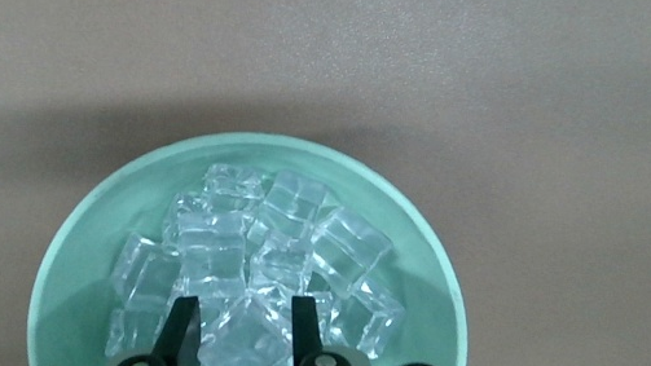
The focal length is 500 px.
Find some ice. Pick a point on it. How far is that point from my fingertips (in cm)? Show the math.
Where the fingertips would meet: at (244, 325), depth ≈ 16.4 cm
Ice: at (347, 247), depth ≈ 17.6 cm
Forward = object depth - fingertip depth = 17.6 - 16.4 = 1.2 cm
Right of the fingertips ≈ 3.5 cm
Down from the fingertips ≈ -2.3 cm
Total distance = √(forward² + right² + down²) = √(1.2² + 3.5² + (-2.3)²) = 4.4 cm
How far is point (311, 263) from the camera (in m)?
0.178
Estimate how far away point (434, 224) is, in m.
0.201
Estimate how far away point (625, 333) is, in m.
0.205
